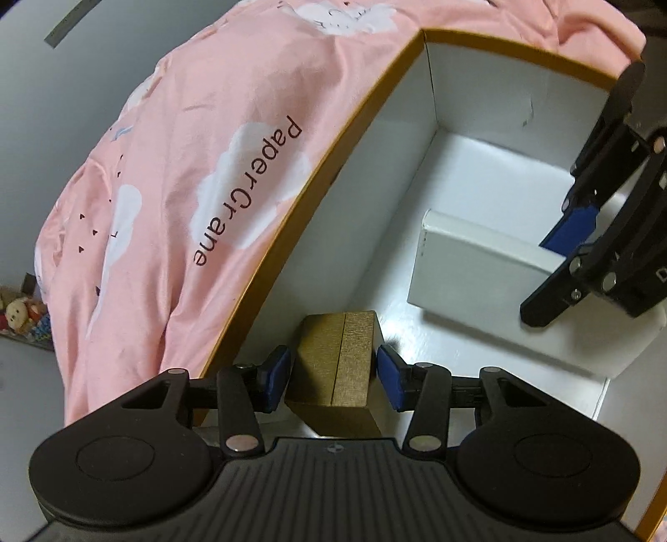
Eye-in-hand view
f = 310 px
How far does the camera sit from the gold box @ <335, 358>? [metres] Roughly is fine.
0.15 m
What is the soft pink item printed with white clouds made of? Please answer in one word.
Fabric
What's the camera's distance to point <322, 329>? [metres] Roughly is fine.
0.16 m
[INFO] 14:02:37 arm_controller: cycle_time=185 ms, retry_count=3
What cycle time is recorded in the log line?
185 ms
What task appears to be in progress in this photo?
Handling small boxes inside a larger box
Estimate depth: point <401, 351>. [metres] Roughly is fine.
0.22 m
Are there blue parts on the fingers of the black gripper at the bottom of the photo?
Yes, the gripper's fingers have blue parts.
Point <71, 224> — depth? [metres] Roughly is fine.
0.40 m
